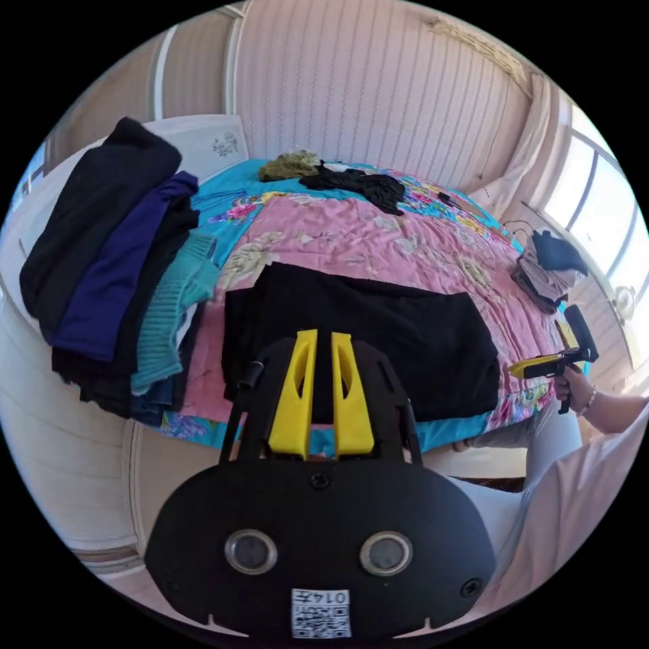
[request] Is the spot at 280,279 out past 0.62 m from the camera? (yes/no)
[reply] No.
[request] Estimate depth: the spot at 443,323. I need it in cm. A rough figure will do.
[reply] Around 37 cm.
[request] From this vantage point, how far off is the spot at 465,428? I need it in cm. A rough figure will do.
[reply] Around 34 cm.
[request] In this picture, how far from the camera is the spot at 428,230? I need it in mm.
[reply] Around 673 mm.
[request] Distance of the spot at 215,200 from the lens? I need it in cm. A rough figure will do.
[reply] Around 74 cm.
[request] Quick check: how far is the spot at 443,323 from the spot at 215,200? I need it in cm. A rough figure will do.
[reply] Around 112 cm.
